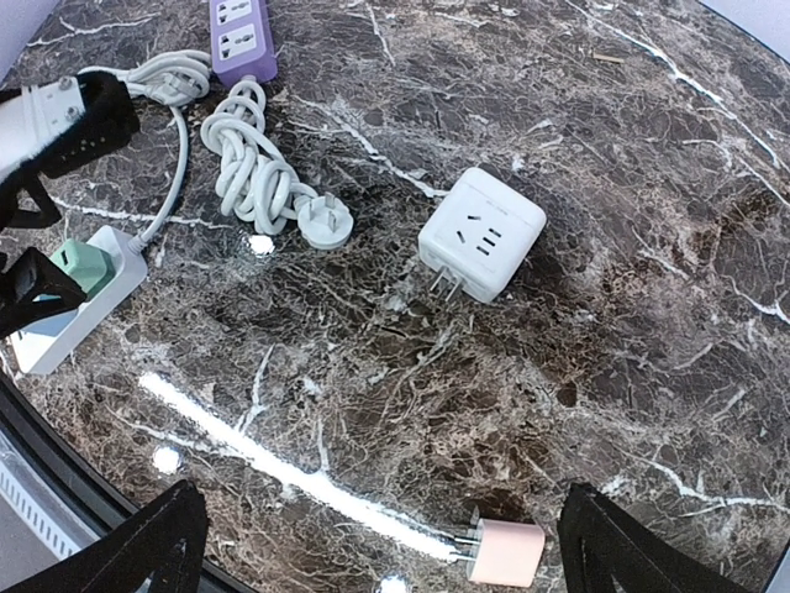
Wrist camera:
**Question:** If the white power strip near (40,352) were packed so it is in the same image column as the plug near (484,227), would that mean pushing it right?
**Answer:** Yes.

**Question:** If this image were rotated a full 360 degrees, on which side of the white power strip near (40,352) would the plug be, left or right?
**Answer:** Right.

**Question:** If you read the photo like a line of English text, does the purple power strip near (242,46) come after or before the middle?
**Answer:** Before.

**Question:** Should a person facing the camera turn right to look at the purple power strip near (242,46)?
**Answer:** Yes.

